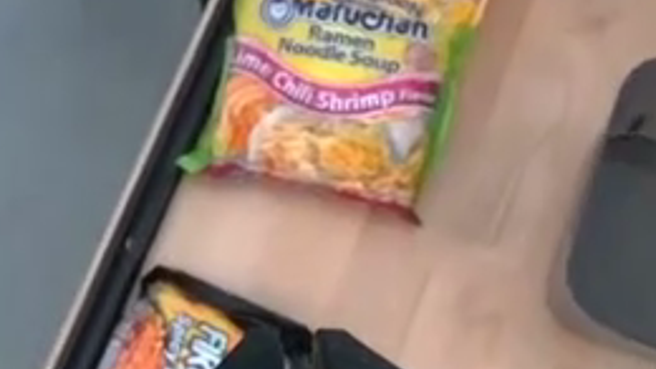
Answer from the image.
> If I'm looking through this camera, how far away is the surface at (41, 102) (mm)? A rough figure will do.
1422
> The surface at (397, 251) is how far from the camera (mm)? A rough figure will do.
482
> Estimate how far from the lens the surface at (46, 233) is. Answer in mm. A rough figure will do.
1354
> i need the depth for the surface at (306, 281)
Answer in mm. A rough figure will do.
478
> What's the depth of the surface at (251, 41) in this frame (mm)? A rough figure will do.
469
